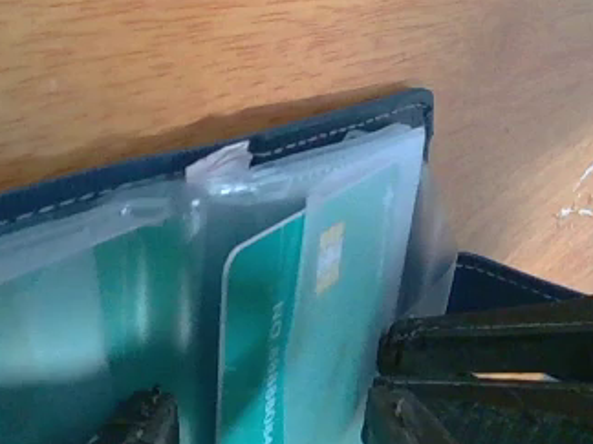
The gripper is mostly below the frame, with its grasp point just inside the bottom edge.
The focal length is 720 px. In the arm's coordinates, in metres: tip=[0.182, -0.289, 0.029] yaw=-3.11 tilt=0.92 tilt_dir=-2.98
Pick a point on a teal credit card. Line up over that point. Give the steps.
Teal credit card: at (312, 287)
Going straight down, the gripper lands at: (227, 407)
Offset right in the image: about 0.019 m
Offset up in the image: about 0.010 m
Image right, in the arm's axes = (cos(yaw), sin(yaw)) = (cos(-3.11), sin(-3.11)) = (-1.000, -0.032)
Image up, in the arm's axes = (-sin(yaw), cos(yaw)) = (0.032, -1.000)
Move = offset right * image right + offset up * image up = 0.019 * (-1.000, -0.032) + 0.010 * (0.032, -1.000) = (-0.019, -0.011) m
Target = tip + move = (0.182, -0.289) + (-0.019, -0.011) = (0.163, -0.300) m
Distance to move = sqrt((-0.019)^2 + (-0.011)^2) = 0.022 m
Lined up to begin with (within 0.02 m)? 0.022 >= 0.02, so no
